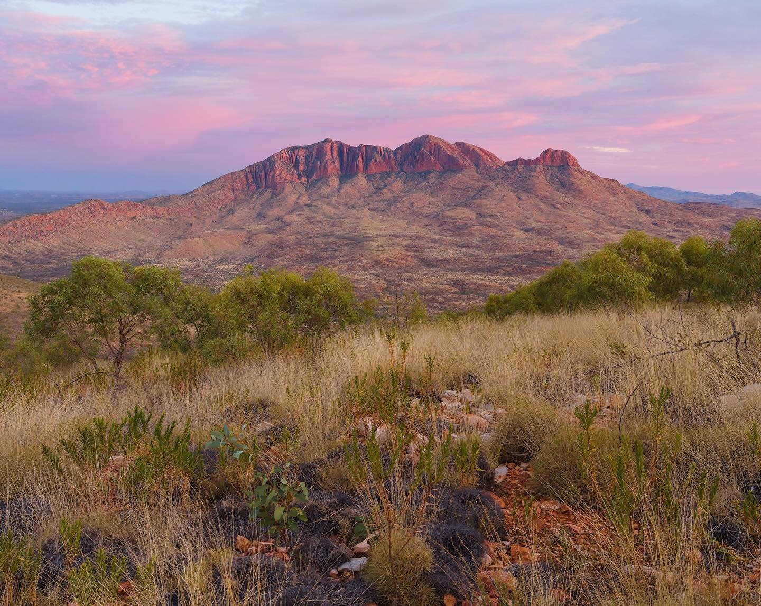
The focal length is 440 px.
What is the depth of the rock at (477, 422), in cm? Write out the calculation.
Edges: (465, 415), (488, 428)
Physical size ≈ 22.7 cm
Size in pixels = sqrt((488 - 465)^2 + (428 - 415)^2) = 26 px
Depth = focal length * physical size / size in pixels = 440 * 22.7 / 26 = 384.2 cm
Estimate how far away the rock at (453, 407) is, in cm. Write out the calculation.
Edges: (440, 405), (463, 407)
Physical size ≈ 22.1 cm
Size in pixels = sqrt((463 - 440)^2 + (407 - 405)^2) = 23 px
Depth = focal length * physical size / size in pixels = 440 * 22.1 / 23 = 422.8 cm
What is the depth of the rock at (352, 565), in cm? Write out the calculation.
Edges: (338, 567), (366, 562)
Physical size ≈ 15.0 cm
Size in pixels = sqrt((366 - 338)^2 + (567 - 562)^2) = 28 px
Depth = focal length * physical size / size in pixels = 440 * 15.0 / 28 = 235.7 cm
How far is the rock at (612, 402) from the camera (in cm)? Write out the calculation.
Edges: (600, 401), (624, 401)
Physical size ≈ 22.0 cm
Size in pixels = 624 - 600 = 24 px
Depth = focal length * physical size / size in pixels = 440 * 22.0 / 24 = 403.3 cm
